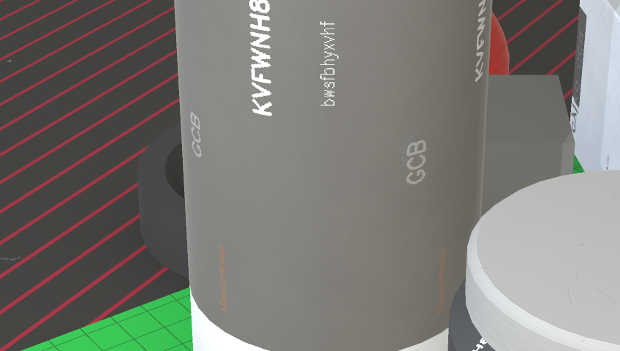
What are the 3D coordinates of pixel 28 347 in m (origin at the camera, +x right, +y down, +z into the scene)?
(-0.093, 0.057, 0.528)

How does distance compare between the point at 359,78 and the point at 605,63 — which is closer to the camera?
the point at 359,78

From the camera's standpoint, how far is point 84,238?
58.7cm

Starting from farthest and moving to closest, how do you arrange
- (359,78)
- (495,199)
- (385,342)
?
(495,199), (385,342), (359,78)

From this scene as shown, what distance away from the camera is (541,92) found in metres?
0.574

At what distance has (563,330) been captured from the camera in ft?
1.064

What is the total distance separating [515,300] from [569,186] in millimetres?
51

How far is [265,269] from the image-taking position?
1.447 feet

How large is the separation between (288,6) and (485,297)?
0.330ft

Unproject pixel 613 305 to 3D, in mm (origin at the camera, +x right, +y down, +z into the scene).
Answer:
(63, 27, 332)

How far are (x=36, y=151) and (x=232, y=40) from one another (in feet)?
0.828

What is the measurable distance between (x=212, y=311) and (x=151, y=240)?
4.37 inches

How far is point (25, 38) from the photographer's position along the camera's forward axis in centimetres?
74.3

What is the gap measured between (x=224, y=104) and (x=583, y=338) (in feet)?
0.454

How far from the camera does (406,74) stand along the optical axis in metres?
0.411

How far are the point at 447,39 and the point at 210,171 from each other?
0.249ft

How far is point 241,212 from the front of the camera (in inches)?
17.18

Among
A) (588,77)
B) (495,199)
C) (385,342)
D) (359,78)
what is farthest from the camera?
(588,77)

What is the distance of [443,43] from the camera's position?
0.414 meters

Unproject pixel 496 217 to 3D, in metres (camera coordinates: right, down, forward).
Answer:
(0.042, 0.010, 0.363)

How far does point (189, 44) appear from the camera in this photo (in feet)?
1.405

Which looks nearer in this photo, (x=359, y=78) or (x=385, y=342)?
(x=359, y=78)

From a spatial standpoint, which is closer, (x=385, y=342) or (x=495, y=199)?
(x=385, y=342)
